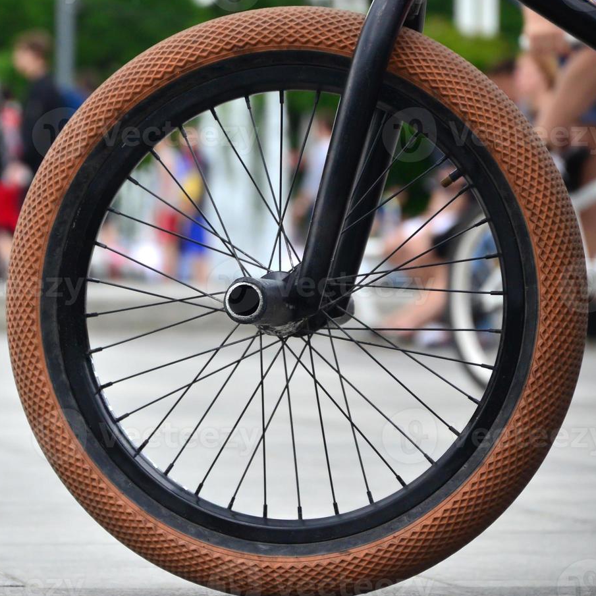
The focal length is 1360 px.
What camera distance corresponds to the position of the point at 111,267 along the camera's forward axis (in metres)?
16.3

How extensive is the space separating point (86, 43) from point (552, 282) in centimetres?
4266

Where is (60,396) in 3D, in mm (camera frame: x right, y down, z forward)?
(-459, 191, 2619)

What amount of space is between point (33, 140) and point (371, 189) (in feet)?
26.9

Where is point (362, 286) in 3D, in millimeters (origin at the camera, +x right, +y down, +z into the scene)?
(133, -23, 2788)

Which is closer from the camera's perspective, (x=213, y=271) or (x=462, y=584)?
(x=462, y=584)

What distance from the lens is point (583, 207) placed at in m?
6.38

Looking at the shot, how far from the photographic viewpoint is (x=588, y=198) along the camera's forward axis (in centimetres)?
634

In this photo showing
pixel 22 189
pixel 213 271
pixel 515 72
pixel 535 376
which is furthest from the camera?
pixel 213 271

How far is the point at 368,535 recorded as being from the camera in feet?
8.34

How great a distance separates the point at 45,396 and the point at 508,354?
2.91 feet

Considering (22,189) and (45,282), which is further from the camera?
(22,189)

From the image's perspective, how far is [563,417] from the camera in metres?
2.54

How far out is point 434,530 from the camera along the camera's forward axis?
2.50 meters

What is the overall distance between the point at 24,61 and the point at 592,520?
27.5 feet

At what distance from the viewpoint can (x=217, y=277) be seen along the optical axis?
15.4 meters

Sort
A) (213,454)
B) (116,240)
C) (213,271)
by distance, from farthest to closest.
(116,240) → (213,271) → (213,454)

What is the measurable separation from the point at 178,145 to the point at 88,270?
8.27m

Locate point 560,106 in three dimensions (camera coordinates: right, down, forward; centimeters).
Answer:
(114, -83, 589)

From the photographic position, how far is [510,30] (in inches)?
1894

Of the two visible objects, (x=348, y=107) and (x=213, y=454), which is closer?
(x=348, y=107)

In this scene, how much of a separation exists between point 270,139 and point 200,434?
9338 mm

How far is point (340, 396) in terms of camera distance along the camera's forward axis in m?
6.15
